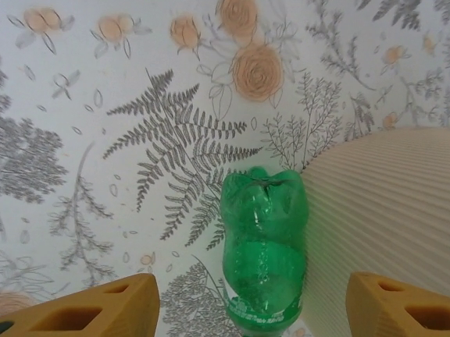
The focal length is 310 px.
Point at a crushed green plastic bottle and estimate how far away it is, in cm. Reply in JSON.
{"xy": [263, 246], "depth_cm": 20.4}
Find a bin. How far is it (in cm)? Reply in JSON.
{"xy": [406, 215], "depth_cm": 16.0}
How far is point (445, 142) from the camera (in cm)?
20.4
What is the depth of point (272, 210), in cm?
20.3
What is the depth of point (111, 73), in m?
0.187
